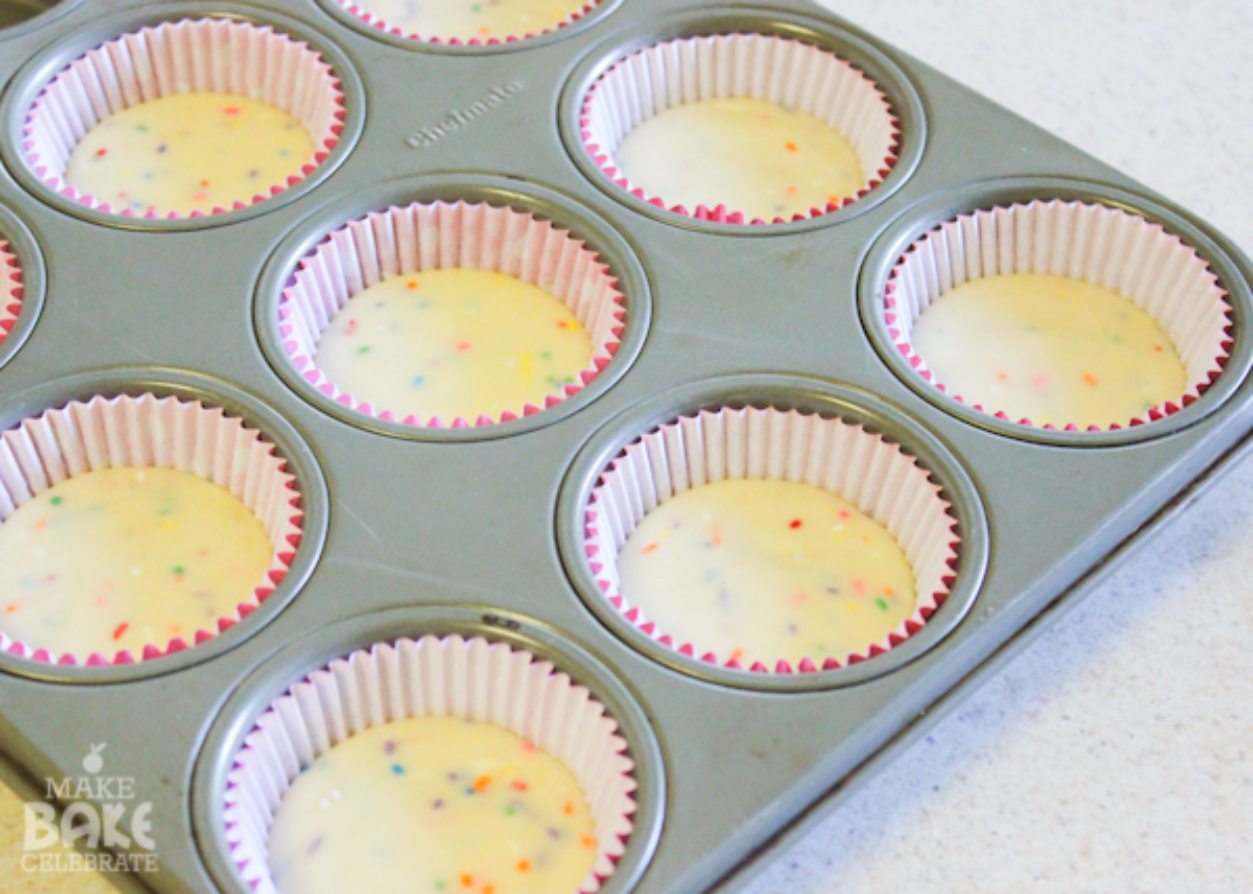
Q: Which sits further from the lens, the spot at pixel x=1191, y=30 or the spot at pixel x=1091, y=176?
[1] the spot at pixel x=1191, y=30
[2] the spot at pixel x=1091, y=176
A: [1] the spot at pixel x=1191, y=30
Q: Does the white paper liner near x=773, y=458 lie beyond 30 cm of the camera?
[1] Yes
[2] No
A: [1] Yes
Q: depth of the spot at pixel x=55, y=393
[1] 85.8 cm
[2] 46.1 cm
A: [2] 46.1 cm
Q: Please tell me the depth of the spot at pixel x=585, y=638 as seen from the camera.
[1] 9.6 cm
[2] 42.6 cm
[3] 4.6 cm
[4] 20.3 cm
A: [2] 42.6 cm
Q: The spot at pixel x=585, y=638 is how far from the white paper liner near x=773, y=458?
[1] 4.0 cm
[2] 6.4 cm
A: [2] 6.4 cm
